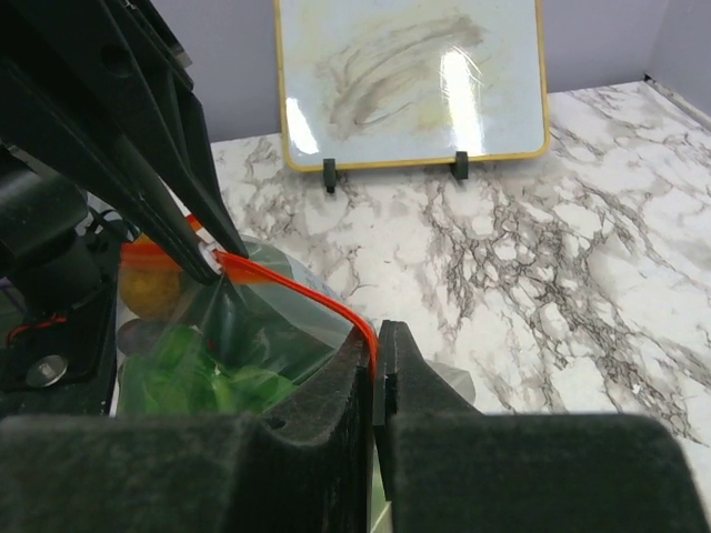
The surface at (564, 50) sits 0.69 m from the camera.
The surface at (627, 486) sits 0.03 m from the camera.
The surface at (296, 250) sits 0.49 m from the camera.
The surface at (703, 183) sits 0.51 m from the camera.
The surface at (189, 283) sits 0.20 m from the camera.
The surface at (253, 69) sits 0.64 m from the camera.
